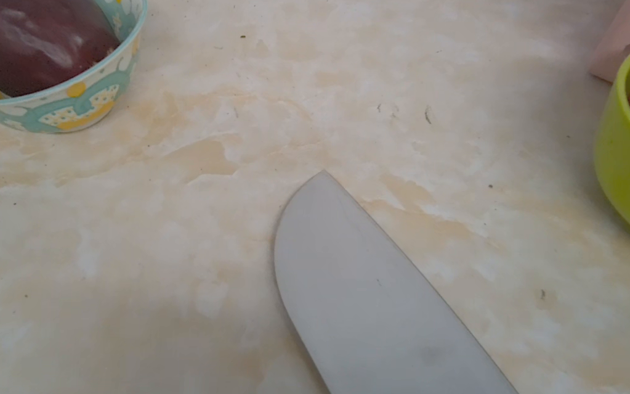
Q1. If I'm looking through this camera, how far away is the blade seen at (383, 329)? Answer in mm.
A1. Approx. 184 mm

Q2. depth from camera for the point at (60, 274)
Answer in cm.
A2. Approx. 17.6 cm

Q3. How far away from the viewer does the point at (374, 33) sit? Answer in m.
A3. Approx. 0.296 m

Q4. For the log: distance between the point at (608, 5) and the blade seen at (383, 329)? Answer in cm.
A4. Approx. 29.2 cm

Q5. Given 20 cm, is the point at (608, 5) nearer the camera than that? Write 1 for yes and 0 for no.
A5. 0

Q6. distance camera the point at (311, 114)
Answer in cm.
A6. Approx. 24.8 cm

